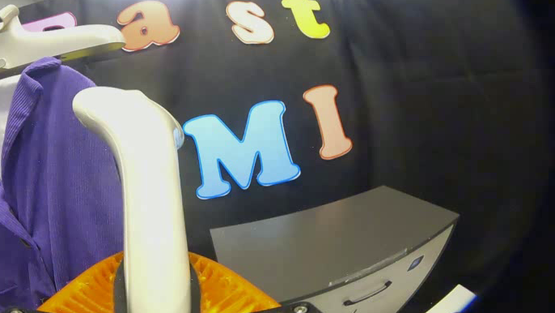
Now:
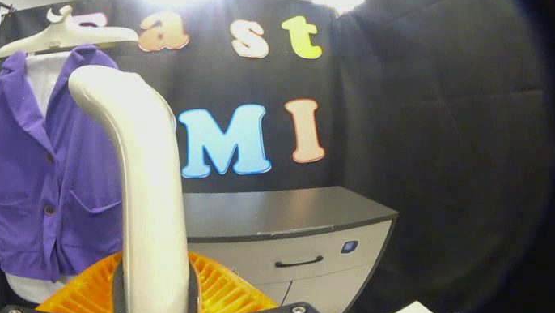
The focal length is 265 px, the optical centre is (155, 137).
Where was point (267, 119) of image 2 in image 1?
[287, 116]
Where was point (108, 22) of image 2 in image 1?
[78, 21]
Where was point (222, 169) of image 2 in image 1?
[244, 184]
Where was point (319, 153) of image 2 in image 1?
[346, 146]
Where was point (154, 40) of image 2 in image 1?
[137, 37]
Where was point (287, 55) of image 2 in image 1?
[295, 37]
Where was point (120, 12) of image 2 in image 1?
[91, 9]
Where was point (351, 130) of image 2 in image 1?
[375, 115]
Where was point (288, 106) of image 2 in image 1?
[306, 96]
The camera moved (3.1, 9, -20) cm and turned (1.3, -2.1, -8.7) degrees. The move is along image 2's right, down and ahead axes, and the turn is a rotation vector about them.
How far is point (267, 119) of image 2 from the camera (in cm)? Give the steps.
In image 1: (287, 116)
Lens distortion: too large to triangulate
Depth by eye ≈ 101.1 cm
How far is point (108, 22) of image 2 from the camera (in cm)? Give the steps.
In image 1: (78, 21)
Lens distortion: too large to triangulate
Depth by eye ≈ 111.0 cm
